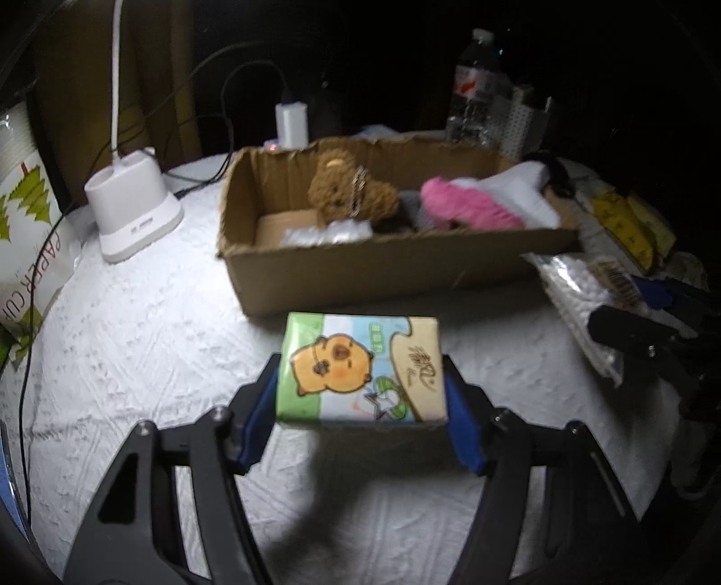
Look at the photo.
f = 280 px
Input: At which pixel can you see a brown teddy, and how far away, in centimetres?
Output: (347, 189), 20.2 cm
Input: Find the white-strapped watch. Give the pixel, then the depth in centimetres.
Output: Not in this picture.
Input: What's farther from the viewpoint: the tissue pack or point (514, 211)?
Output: point (514, 211)
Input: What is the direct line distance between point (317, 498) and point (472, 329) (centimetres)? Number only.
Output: 14.5
